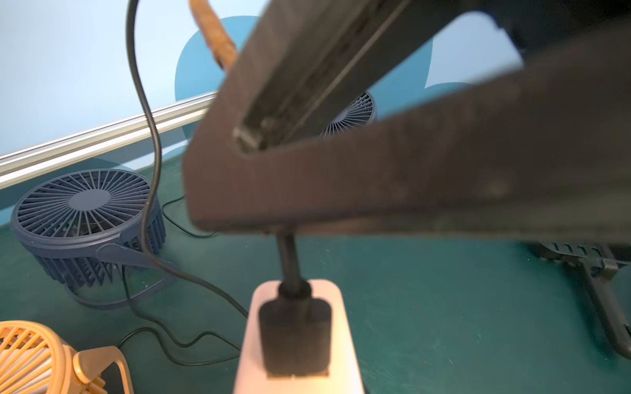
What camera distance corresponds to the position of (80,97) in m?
0.392

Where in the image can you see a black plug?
[294,342]

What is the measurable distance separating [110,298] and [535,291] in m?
0.493

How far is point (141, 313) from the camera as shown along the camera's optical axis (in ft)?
0.887

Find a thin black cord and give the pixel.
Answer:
(143, 101)

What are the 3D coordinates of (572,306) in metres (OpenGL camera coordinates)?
(0.293, -0.117, -0.310)

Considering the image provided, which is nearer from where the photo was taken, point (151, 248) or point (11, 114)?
point (151, 248)

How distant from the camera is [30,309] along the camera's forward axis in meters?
0.265

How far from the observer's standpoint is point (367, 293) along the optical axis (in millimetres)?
306

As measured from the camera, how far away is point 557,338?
28.1 centimetres

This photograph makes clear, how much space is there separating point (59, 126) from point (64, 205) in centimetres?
21.3

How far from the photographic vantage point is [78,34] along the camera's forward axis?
368 mm

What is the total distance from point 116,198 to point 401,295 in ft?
1.094

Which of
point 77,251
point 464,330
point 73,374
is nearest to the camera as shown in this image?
point 73,374

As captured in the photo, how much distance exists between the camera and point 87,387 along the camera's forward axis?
0.559ft

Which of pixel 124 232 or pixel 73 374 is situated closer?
pixel 73 374

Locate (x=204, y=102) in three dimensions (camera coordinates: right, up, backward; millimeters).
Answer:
(-198, 154, -472)

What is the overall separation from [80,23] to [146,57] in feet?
0.274

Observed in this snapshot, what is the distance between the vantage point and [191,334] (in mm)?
258
